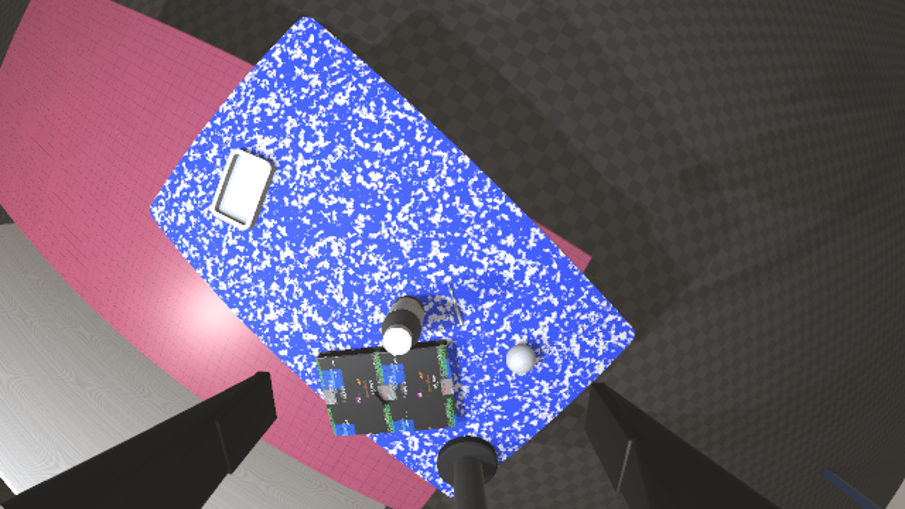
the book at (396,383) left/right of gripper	left
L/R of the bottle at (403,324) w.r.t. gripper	left
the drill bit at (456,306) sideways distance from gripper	right by 0.4 centimeters
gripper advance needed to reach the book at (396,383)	37.1 centimeters
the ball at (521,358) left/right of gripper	right
